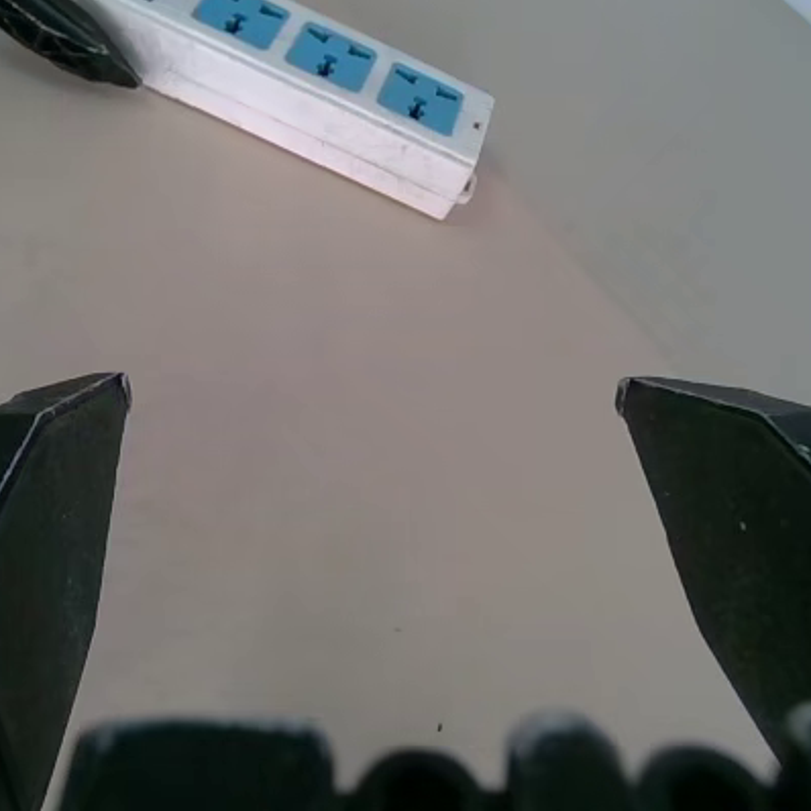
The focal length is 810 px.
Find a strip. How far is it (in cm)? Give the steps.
Position in the image: (314, 49)
Edge pixels: (255, 134), (312, 10)
Span in the image = sqrt((312 - 255)^2 + (134 - 10)^2) = 136 px
True span: about 6.2 cm
Depth = focal length * true span / span in the image = 810 * 6.2 / 136 = 36.9 cm
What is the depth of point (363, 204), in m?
0.362
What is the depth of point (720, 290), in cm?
40.0
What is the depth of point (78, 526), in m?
0.084
